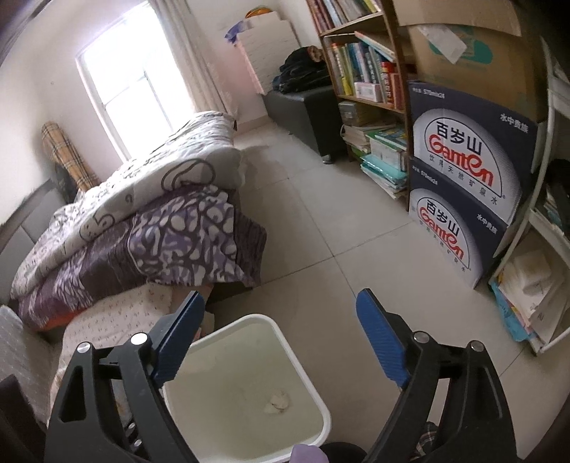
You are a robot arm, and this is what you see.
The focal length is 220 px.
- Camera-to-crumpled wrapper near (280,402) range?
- 388 mm
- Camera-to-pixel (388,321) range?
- 80 mm
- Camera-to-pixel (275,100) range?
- 1368 mm
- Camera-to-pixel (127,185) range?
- 535 mm
